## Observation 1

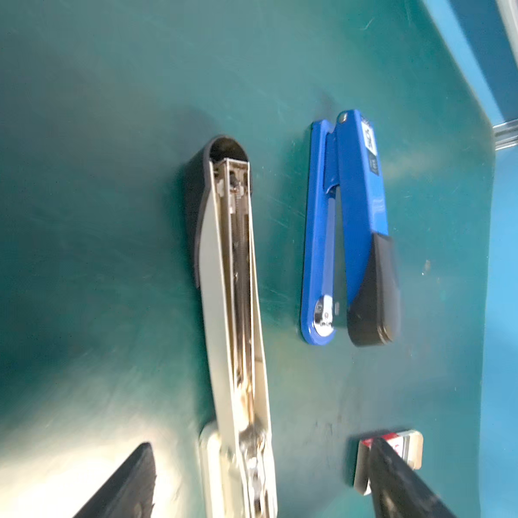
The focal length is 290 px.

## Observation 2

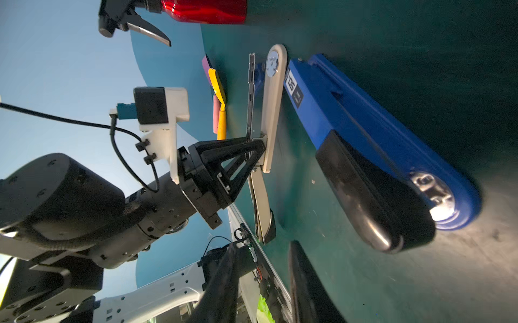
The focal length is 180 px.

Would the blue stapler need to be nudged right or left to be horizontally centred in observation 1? left
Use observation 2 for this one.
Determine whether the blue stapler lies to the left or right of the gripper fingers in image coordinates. right
